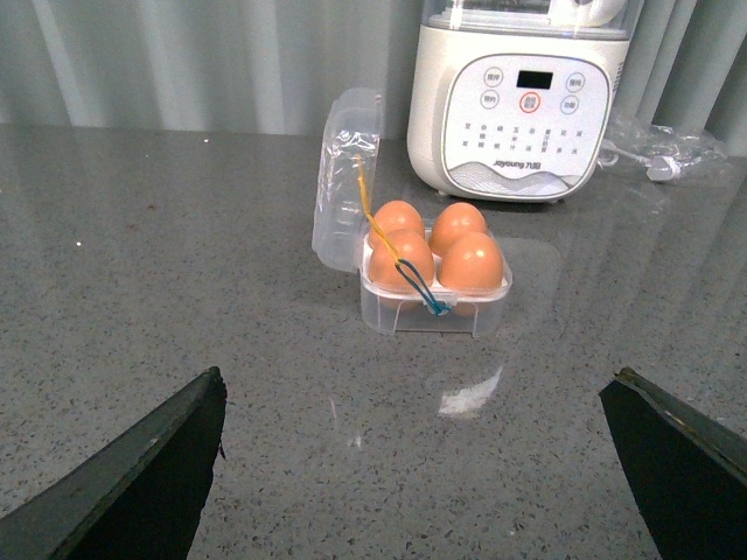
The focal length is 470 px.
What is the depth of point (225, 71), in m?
0.678
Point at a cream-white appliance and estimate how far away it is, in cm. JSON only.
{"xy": [517, 76], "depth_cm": 41.4}
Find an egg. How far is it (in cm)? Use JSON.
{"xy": [460, 218], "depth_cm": 33.3}
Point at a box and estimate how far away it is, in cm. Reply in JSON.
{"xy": [390, 312], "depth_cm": 30.1}
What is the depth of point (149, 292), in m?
0.341
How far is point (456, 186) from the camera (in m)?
0.469
